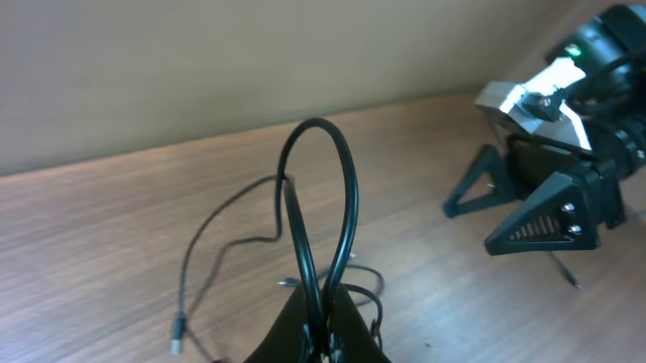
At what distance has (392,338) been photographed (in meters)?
0.435

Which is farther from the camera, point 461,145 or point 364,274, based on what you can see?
point 461,145

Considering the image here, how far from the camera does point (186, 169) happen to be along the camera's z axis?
0.487m

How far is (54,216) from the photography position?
0.399 metres

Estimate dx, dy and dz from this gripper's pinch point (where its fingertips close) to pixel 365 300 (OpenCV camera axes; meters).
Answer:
(0.060, 0.131, 0.358)

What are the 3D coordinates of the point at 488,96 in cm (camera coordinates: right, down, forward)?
(13.5, -7.1, 26.8)

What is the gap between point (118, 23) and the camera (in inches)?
13.36

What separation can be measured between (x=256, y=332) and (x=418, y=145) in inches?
18.42

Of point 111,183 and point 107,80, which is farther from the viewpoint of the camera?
point 111,183

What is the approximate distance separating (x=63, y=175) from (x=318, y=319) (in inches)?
19.40

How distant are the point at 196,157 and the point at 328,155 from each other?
220 mm

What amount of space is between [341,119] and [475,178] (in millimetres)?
369

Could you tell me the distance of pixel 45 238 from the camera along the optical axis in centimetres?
38.3

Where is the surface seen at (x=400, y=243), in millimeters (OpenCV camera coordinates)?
(122, 98, 523)

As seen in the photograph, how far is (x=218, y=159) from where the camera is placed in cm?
51.4

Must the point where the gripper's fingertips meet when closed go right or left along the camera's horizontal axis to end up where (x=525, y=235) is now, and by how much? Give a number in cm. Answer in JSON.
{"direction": "right", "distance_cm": 16.1}

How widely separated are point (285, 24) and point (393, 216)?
1.106ft

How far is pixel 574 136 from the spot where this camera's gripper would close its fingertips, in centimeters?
26.4

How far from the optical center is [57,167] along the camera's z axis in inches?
17.04

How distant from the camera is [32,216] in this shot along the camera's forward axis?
0.392m

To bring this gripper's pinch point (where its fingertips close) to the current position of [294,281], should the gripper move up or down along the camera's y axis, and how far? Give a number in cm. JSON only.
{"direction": "down", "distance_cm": 10.0}

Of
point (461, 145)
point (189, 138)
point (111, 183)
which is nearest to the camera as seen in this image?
point (111, 183)

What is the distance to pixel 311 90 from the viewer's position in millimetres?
578

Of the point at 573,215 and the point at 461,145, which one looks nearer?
the point at 573,215

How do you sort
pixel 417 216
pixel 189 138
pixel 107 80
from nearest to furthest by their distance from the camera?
pixel 107 80 < pixel 189 138 < pixel 417 216

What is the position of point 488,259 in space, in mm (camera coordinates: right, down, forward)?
(281, 132, 556)

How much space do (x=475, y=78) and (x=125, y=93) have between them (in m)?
0.810
